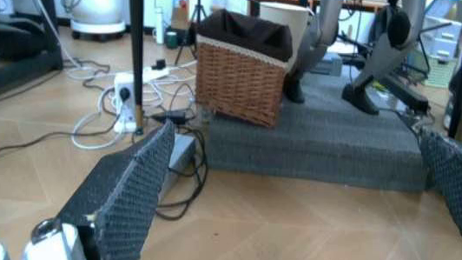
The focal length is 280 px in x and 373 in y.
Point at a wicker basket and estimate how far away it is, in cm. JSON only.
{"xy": [240, 82], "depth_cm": 93.5}
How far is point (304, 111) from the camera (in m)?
1.126
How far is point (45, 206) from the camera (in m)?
0.745
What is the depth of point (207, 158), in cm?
95.9
